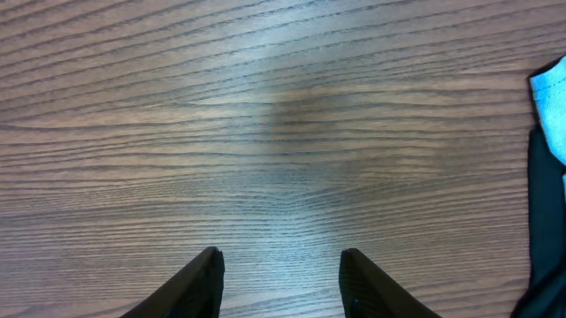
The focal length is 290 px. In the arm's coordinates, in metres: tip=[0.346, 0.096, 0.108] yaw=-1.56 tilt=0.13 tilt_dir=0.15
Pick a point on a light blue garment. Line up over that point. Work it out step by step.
Light blue garment: pixel (549, 82)
Where the gripper would land: (284, 158)
Offset right in the picture ≈ 0.161 m
Offset up in the picture ≈ 0.055 m
Picture right, in the arm's axes = (cos(yaw), sin(yaw)) = (cos(-1.56), sin(-1.56)) = (0.011, -1.000)
Picture up, in the arm's axes = (-sin(yaw), cos(yaw)) = (1.000, 0.011)
Move = offset right × picture right + offset up × picture up = 0.161 × (0.011, -1.000) + 0.055 × (1.000, 0.011) = (0.057, -0.160) m
Goal = tip + move = (0.346, 0.096) + (0.057, -0.160) = (0.403, -0.064) m
Distance to move = √(0.057² + (-0.160)²) = 0.170 m
Lined up to begin with (within 0.02 m)? 0.170 ≥ 0.02, so no
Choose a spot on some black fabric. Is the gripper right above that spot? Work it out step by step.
Black fabric: pixel (543, 300)
Where the gripper would land: (284, 158)
Offset right in the picture ≈ 0.203 m
Offset up in the picture ≈ -0.108 m
Picture right, in the arm's axes = (cos(yaw), sin(yaw)) = (cos(-1.56), sin(-1.56)) = (0.011, -1.000)
Picture up, in the arm's axes = (-sin(yaw), cos(yaw)) = (1.000, 0.011)
Move = offset right × picture right + offset up × picture up = 0.203 × (0.011, -1.000) + (-0.108) × (1.000, 0.011) = (-0.106, -0.204) m
Goal = tip + move = (0.346, 0.096) + (-0.106, -0.204) = (0.240, -0.108) m
Distance to move = √((-0.106)² + (-0.204)²) = 0.230 m
Lined up (within 0.02 m)? 0.230 ≥ 0.02, so no
